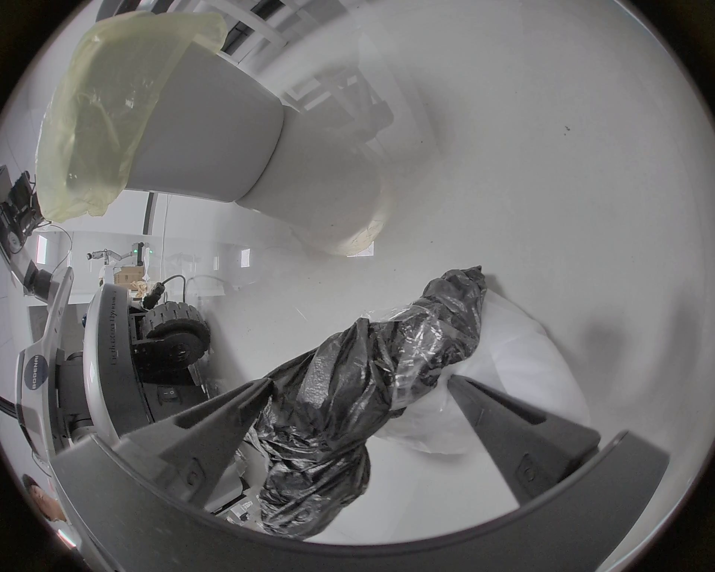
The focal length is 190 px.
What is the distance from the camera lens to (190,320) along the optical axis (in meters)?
0.28

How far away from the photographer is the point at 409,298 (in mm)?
130
